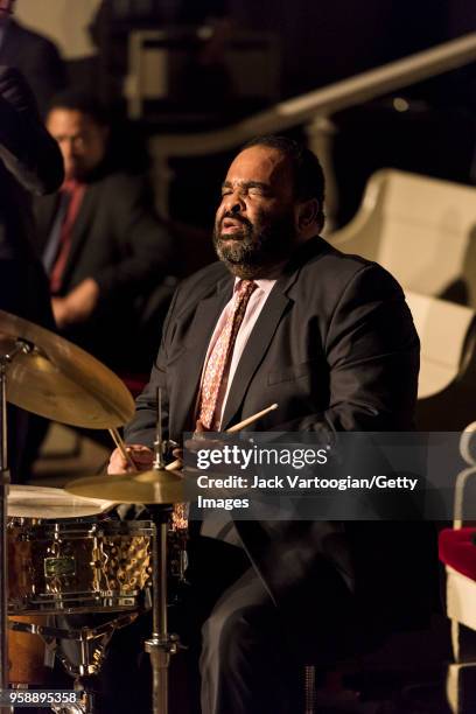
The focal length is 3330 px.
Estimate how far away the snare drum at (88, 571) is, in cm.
732.4
